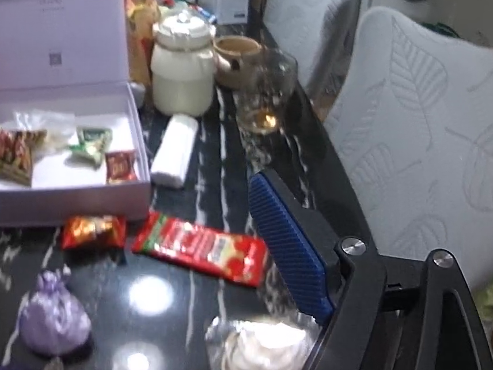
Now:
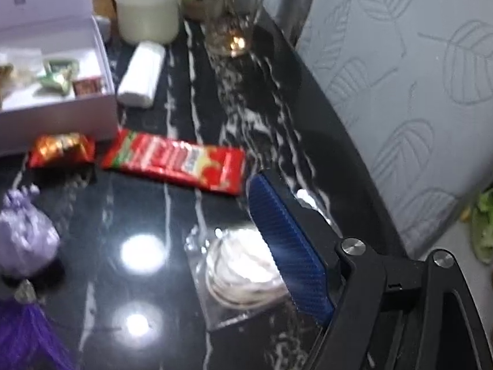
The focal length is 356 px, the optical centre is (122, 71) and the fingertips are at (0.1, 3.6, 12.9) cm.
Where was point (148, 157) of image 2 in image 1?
[177, 243]
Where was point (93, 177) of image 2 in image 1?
[123, 259]
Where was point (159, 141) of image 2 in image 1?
[189, 227]
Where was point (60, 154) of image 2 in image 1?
[92, 238]
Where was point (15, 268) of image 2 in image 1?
[47, 348]
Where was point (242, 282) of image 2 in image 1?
out of view
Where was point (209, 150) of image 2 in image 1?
[235, 239]
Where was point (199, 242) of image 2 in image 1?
[219, 332]
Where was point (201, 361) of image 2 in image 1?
out of view
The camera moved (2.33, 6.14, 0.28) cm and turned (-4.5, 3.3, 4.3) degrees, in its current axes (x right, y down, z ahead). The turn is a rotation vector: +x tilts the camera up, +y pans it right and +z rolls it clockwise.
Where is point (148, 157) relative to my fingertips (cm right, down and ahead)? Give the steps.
Match in image 1: (177, 243)
Lens distortion: too large to triangulate
Depth by eye ≈ 34.4 cm
Right of the camera = (x - centre x) * depth / focal length = (148 - 122) * 34.4 / 356 = 2.5 cm
Down from the camera = (y - centre y) * depth / focal length = (157 - 71) * 34.4 / 356 = 8.3 cm
From the fingertips = (right, down, depth) - fingertips = (2.5, 8.3, 34.4) - (0.1, 3.6, 12.9) = (2.4, 4.7, 21.5) cm
Would closing now pinch that exact spot? no
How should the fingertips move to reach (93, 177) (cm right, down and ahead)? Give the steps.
Match in image 1: (123, 259)
Lens distortion: too large to triangulate
Depth by eye ≈ 34.0 cm
Right of the camera ≈ -2.9 cm
Down from the camera ≈ 10.4 cm
From the fingertips = (right, down, depth) - fingertips = (-2.9, 10.4, 34.0) - (0.1, 3.6, 12.9) = (-3.0, 6.8, 21.1) cm
Would closing now pinch that exact spot? no
